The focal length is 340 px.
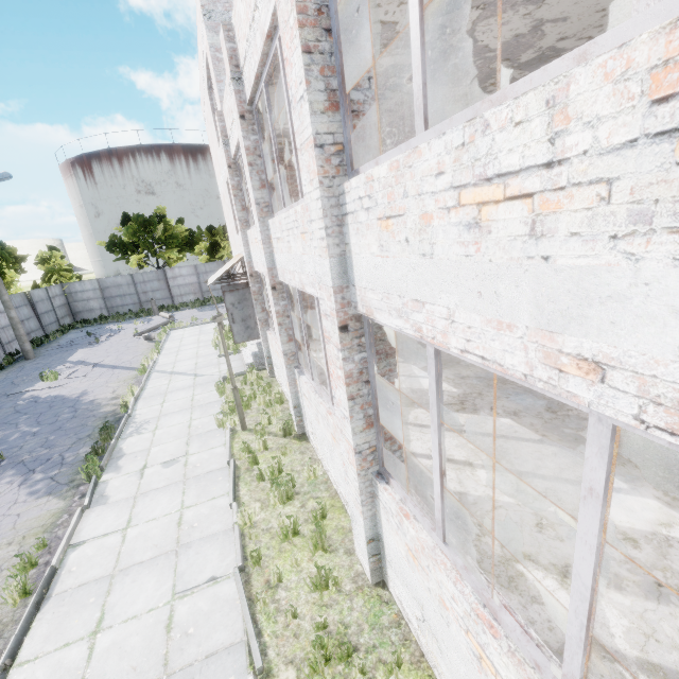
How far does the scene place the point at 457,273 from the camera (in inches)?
80.5

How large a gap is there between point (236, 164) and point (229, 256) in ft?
106

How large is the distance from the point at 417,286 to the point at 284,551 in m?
5.30

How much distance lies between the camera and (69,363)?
1845cm

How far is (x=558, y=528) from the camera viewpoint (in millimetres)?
4137

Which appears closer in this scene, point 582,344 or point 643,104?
point 643,104

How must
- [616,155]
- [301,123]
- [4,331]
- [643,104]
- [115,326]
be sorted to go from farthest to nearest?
[115,326] > [4,331] > [301,123] > [616,155] > [643,104]

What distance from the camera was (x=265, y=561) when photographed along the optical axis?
5562 mm

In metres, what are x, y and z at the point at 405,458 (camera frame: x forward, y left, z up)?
(5.73, -1.12, -2.01)

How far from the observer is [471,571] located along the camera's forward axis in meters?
2.97

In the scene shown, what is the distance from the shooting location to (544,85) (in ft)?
4.37

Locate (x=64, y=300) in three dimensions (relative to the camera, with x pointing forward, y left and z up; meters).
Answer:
(30.89, 25.05, 3.52)

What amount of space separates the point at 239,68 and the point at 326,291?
5794 millimetres

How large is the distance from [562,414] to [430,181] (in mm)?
6100

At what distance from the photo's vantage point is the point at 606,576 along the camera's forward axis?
11.6 ft

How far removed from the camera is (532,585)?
356cm

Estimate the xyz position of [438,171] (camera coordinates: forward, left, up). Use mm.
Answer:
(2006, -586, 994)

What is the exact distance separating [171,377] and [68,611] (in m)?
10.2

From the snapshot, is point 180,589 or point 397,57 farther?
point 397,57

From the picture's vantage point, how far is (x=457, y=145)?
1823mm

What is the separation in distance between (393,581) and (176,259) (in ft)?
125

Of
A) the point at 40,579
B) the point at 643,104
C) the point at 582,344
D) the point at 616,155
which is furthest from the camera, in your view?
the point at 40,579
